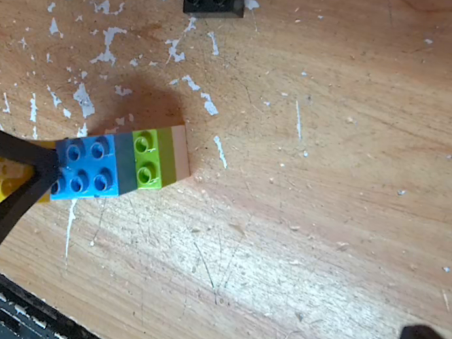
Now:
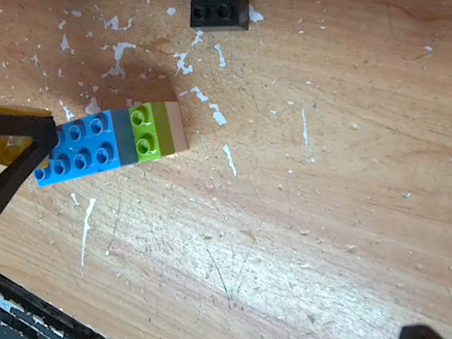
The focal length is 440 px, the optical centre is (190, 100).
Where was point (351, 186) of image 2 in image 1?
[344, 181]
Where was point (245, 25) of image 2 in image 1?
[240, 12]
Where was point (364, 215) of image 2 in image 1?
[356, 212]
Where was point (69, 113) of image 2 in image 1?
[56, 100]
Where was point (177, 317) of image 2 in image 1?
[162, 311]
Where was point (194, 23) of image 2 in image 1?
[187, 8]
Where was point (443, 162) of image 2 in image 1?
[439, 160]
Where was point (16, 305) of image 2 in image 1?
out of view
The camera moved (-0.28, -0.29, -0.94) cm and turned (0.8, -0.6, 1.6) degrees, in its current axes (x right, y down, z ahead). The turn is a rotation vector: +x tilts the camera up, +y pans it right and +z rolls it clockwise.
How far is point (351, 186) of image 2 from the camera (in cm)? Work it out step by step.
Same point in image 1: (344, 181)
Lens distortion: small, but non-square pixels can throw off triangulation
Depth by eye ≈ 25.0 cm
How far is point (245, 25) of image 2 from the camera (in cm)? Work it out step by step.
Same point in image 1: (240, 12)
Lens distortion: small, but non-square pixels can throw off triangulation
Depth by eye ≈ 27.2 cm
